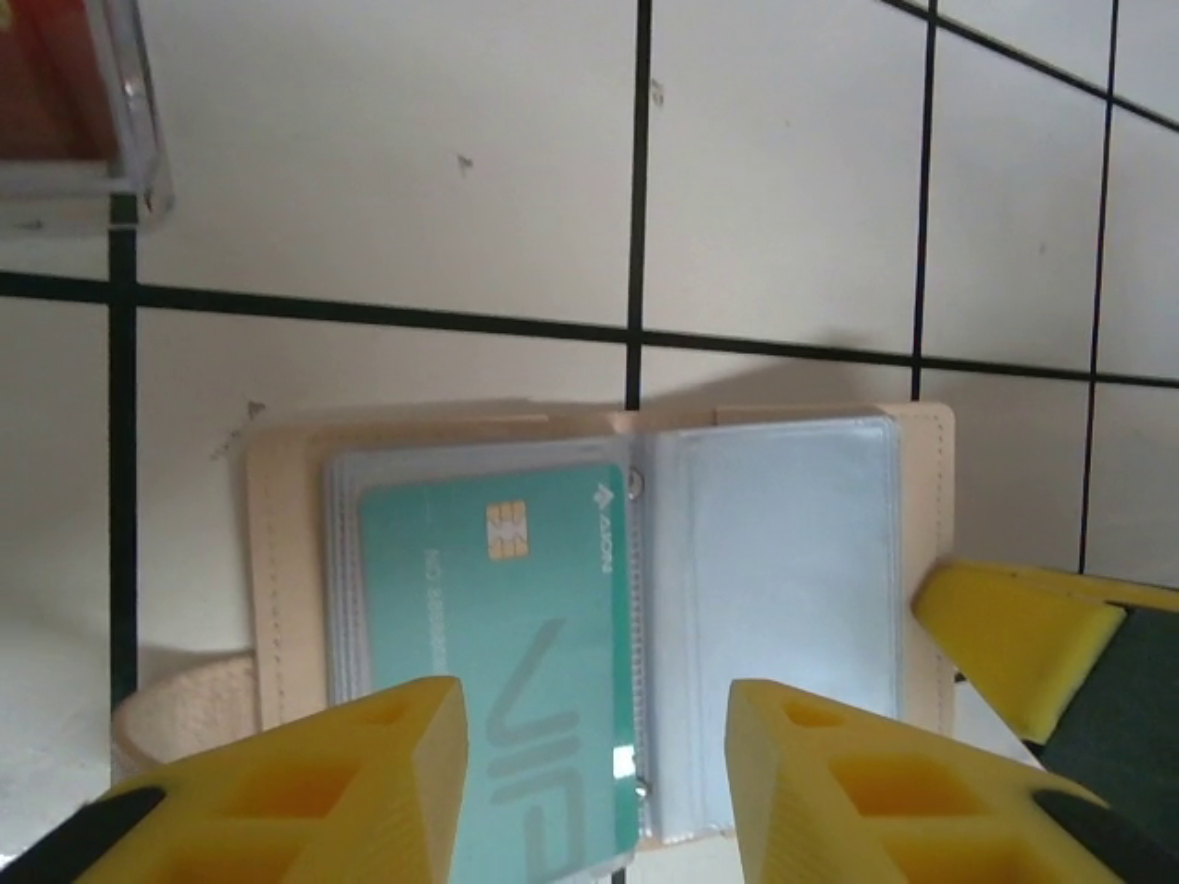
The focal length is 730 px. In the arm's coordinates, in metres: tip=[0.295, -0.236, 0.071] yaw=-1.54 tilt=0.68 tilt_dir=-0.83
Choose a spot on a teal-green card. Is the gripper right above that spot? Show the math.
Teal-green card: at (489, 627)
Spot straight below the gripper: (450, 616)
Gap right in the picture ≈ 0.008 m
Gap up in the picture ≈ -0.003 m
Picture right, in the arm's axes = (cos(yaw), sin(yaw)) = (cos(-1.54), sin(-1.54)) = (0.031, -1.000)
Picture up, in the arm's axes = (-sin(yaw), cos(yaw)) = (1.000, 0.031)
Move = gap right × picture right + gap up × picture up = 0.008 × (0.031, -1.000) + (-0.003) × (1.000, 0.031) = (-0.003, -0.008) m
Goal = tip + move = (0.295, -0.236) + (-0.003, -0.008) = (0.292, -0.244) m
Distance to move = √((-0.003)² + (-0.008)²) = 0.009 m
Lined up (within 0.02 m)? 0.009 < 0.02, so yes
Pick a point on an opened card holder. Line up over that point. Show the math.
Opened card holder: at (774, 553)
Spot straight below the gripper: (450, 616)
Gap right in the picture ≈ 0.074 m
Gap up in the picture ≈ 0.006 m
Picture right, in the arm's axes = (cos(yaw), sin(yaw)) = (cos(-1.54), sin(-1.54)) = (0.031, -1.000)
Picture up, in the arm's axes = (-sin(yaw), cos(yaw)) = (1.000, 0.031)
Move = gap right × picture right + gap up × picture up = 0.074 × (0.031, -1.000) + 0.006 × (1.000, 0.031) = (0.008, -0.074) m
Goal = tip + move = (0.295, -0.236) + (0.008, -0.074) = (0.303, -0.310) m
Distance to move = √(0.008² + (-0.074)²) = 0.074 m
Lined up before moving (within 0.02 m)? 0.074 ≥ 0.02, so no
